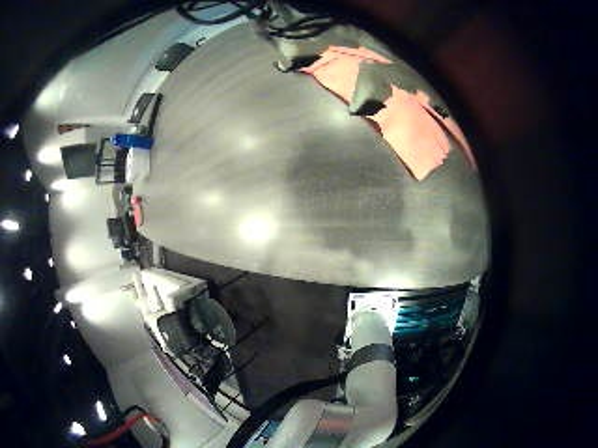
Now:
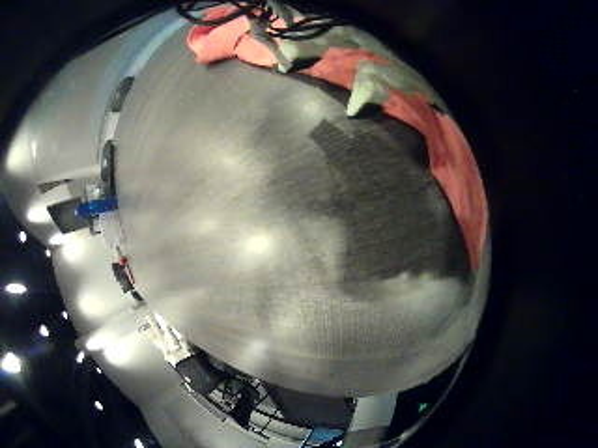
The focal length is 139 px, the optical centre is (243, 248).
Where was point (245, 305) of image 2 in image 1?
[290, 186]
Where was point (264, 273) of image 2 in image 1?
[307, 164]
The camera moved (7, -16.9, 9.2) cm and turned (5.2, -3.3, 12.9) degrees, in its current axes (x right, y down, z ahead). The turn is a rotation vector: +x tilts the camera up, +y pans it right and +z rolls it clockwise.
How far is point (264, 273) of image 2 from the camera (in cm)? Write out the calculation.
Same point in image 1: (307, 164)
Lens distortion: too large to triangulate
Depth: about 11.8 cm
